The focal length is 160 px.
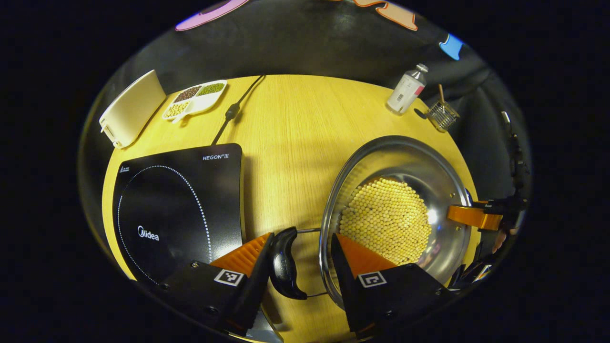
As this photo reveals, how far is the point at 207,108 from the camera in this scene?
0.790ft

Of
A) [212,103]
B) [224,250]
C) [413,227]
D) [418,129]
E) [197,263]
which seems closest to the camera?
[197,263]

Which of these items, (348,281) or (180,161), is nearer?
(348,281)

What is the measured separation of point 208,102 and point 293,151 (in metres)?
0.23

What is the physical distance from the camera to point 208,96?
251mm

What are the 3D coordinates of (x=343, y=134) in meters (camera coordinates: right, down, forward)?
(0.070, -0.081, 0.257)

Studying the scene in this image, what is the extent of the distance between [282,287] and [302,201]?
124 mm

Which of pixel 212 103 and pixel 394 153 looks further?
pixel 212 103

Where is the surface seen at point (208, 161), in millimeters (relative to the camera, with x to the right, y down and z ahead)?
(-111, -16, 152)

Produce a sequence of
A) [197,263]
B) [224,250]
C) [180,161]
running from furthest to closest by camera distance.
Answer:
[180,161]
[224,250]
[197,263]

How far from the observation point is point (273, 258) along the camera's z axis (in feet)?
0.34

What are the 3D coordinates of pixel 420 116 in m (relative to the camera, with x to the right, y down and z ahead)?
(0.368, -0.209, 0.342)

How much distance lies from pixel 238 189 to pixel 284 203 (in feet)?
0.22

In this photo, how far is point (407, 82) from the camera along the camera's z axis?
8.82 inches

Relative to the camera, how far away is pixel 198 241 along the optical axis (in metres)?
0.11

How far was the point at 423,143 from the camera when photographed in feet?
0.51

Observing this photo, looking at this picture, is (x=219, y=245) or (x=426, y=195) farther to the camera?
(x=426, y=195)

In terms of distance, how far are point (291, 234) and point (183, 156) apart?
0.17 metres

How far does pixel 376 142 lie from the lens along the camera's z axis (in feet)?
0.49

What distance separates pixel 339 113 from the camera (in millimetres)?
283

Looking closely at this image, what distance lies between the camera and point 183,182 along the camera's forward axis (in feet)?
0.45

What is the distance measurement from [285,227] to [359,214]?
98mm

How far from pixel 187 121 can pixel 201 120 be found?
4.3cm
